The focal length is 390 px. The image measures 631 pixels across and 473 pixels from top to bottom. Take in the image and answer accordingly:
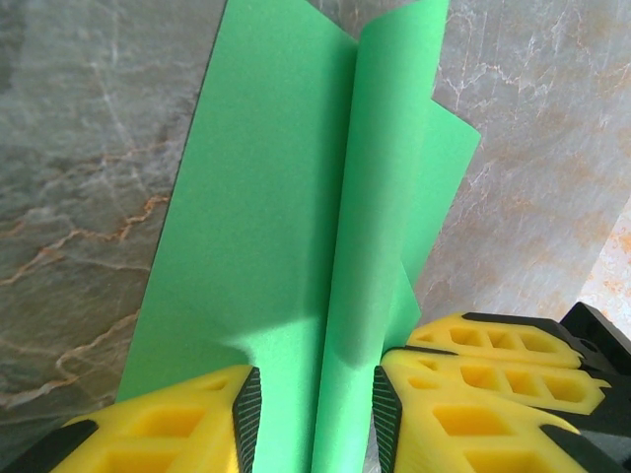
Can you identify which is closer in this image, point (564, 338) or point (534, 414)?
point (534, 414)

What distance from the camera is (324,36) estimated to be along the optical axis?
0.228 feet

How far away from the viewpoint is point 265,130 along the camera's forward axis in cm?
6.8

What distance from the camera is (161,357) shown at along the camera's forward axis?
0.07 m

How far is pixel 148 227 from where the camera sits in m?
0.06

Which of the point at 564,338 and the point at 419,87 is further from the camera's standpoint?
the point at 564,338

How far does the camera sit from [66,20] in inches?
1.73

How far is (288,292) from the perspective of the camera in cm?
9.0

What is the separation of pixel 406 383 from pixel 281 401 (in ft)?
0.14

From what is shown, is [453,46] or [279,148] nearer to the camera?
[279,148]

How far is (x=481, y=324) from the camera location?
0.14 m

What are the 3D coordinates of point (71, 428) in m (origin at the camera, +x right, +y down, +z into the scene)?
(-0.039, 0.031, 0.062)

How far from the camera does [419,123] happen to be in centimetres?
7.4

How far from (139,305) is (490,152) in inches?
5.02

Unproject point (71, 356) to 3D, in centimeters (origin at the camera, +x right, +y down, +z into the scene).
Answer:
(-3.7, 1.9, 6.0)

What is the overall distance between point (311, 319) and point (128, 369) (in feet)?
0.15

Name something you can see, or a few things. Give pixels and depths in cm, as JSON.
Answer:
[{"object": "paper", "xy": [276, 197], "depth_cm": 7.6}]

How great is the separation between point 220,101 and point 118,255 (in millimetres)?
29
